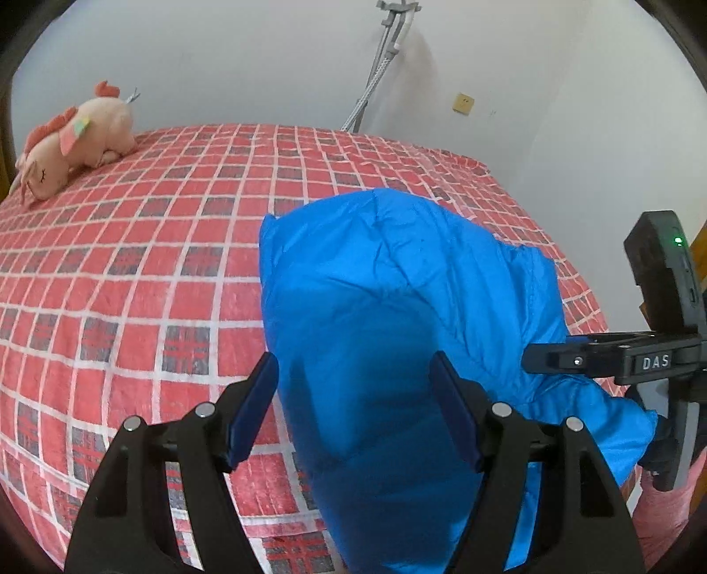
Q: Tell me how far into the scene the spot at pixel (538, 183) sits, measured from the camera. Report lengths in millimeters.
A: approx. 1117 millimeters
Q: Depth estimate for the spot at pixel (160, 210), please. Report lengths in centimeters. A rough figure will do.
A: approx. 28 centimeters
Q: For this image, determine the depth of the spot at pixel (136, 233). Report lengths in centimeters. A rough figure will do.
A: approx. 24 centimeters
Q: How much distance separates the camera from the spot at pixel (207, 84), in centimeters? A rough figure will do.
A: approx. 66 centimeters
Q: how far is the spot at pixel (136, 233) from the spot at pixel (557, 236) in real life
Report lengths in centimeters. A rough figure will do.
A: approx. 152 centimeters
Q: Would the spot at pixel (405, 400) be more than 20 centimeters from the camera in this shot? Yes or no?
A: no
